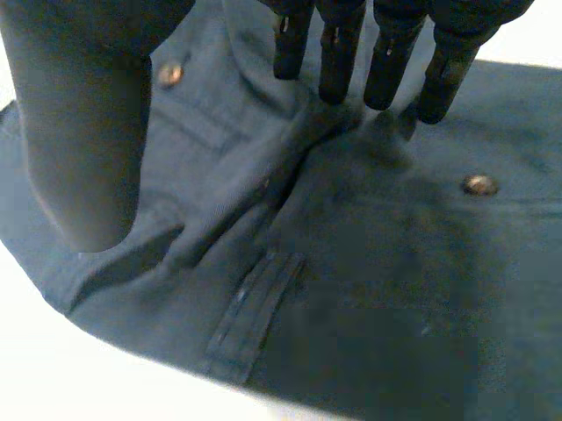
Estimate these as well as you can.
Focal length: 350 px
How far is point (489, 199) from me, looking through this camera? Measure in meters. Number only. 0.153
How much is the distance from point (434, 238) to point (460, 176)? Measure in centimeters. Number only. 4.0
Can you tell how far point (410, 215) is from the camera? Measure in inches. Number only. 6.1
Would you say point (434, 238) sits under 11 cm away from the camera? no
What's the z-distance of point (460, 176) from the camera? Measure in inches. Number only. 6.5
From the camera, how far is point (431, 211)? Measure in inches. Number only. 6.1
